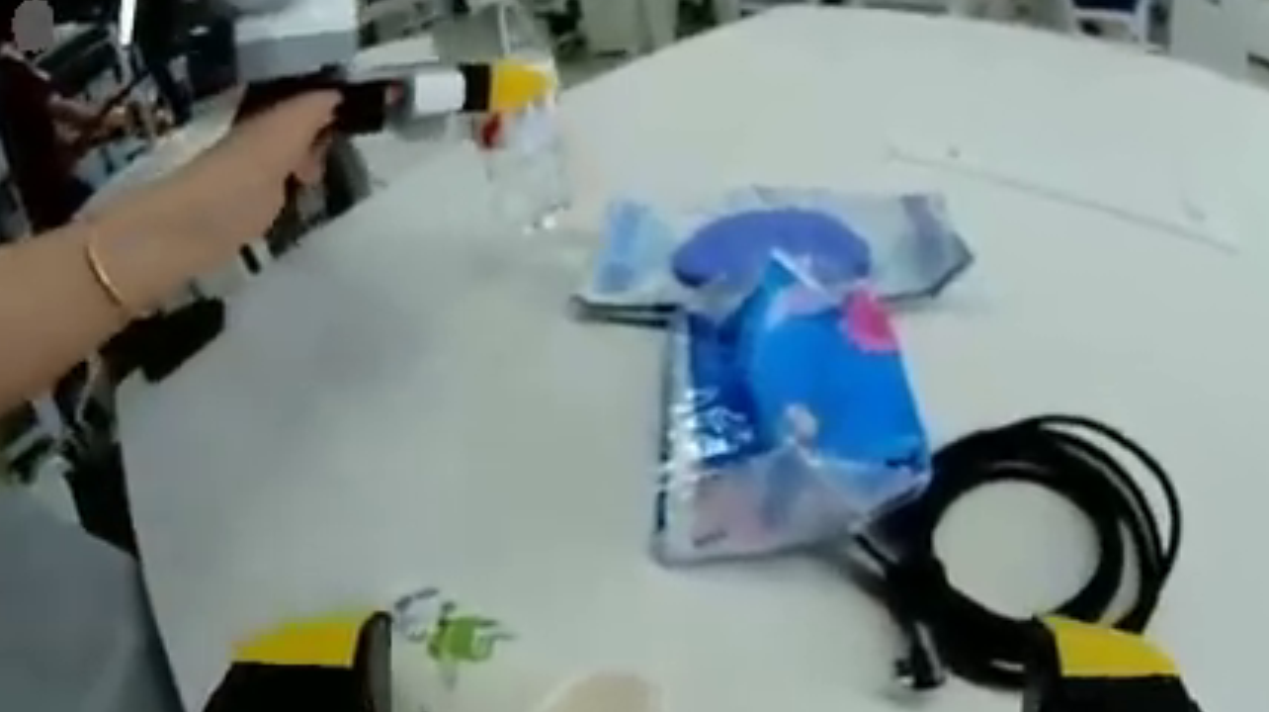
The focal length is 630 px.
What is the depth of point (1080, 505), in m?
0.205
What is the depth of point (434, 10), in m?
4.500
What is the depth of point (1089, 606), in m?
0.166
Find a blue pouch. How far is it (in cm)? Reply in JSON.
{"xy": [754, 470], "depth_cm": 19.8}
